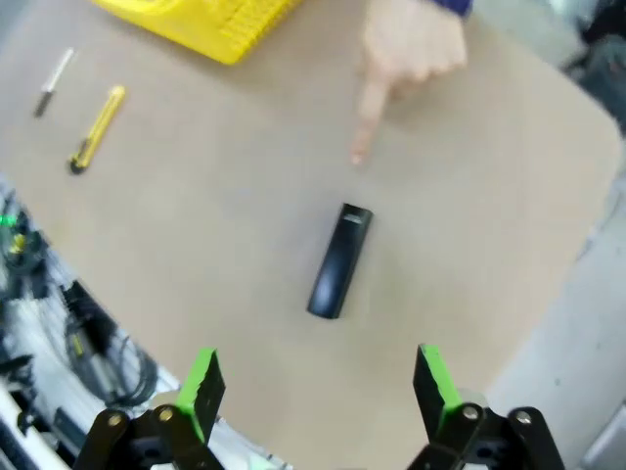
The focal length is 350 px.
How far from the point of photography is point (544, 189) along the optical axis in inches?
13.30

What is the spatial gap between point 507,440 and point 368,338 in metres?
0.290

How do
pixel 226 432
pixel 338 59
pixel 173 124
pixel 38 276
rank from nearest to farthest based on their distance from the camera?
pixel 338 59
pixel 173 124
pixel 226 432
pixel 38 276

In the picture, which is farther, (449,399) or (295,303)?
(295,303)

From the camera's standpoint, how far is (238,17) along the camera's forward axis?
0.318m

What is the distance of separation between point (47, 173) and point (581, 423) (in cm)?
203.0

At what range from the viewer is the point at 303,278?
1.245 feet

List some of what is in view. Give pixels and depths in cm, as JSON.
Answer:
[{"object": "stapler", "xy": [339, 259], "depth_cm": 33.1}]

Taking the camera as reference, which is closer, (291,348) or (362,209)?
(362,209)

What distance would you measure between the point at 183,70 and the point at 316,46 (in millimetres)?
179

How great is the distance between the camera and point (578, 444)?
1.134 m

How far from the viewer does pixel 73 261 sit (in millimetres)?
436

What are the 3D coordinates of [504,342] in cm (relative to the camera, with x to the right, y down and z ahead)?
(21.2, 10.9, 34.4)

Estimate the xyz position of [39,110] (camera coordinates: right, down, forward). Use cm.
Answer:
(-48.4, -23.6, 46.1)

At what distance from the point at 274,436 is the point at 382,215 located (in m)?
0.288

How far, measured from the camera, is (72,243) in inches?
17.21

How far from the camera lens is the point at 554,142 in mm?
335

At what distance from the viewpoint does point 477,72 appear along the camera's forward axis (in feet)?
1.149
